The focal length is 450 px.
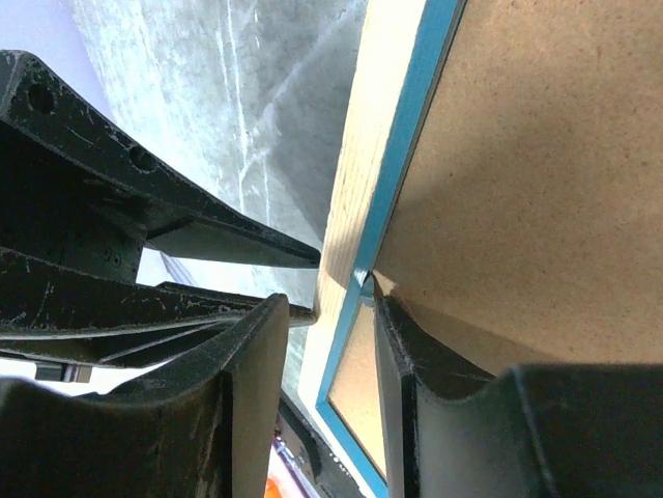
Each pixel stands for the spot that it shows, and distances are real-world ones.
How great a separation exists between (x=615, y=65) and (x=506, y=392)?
5.8 centimetres

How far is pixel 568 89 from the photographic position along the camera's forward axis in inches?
2.86

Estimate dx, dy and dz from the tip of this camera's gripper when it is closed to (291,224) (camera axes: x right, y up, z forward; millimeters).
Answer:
(-19, 30, 70)

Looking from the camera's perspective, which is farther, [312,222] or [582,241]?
[312,222]

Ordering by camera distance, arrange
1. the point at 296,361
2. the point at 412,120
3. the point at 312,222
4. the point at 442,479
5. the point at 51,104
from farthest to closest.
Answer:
the point at 296,361 → the point at 312,222 → the point at 51,104 → the point at 412,120 → the point at 442,479

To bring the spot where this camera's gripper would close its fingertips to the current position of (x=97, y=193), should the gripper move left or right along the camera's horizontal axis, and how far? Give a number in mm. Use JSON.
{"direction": "left", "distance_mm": 72}

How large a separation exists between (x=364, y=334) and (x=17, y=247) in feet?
0.395

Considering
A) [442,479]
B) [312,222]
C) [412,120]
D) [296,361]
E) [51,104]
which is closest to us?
[442,479]

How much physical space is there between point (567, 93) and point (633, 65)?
0.41 inches

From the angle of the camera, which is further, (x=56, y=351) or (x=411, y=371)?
(x=56, y=351)

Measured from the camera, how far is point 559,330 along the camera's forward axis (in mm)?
96

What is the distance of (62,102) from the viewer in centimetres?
12.4

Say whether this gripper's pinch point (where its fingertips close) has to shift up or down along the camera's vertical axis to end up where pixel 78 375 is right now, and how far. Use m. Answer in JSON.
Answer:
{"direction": "down", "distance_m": 0.029}

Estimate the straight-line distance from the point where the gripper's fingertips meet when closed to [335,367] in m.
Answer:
0.082

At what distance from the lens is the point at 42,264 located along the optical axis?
0.118m

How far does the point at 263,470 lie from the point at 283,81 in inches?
5.09

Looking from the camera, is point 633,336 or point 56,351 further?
point 56,351

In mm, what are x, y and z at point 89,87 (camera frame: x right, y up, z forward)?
(-265, 177, 499)

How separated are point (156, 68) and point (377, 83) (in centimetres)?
24.1

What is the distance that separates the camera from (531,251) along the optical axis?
91 millimetres

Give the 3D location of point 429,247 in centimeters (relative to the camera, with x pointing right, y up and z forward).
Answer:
(2.6, 0.0, 11.9)

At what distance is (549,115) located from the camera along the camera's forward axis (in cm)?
7.6

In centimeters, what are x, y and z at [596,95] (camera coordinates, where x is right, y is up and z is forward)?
(4.2, 2.4, 7.0)

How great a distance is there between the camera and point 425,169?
4.19 inches

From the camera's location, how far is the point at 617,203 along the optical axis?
7.4cm

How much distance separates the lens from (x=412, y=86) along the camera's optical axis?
0.096 metres

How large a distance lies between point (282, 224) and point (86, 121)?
112mm
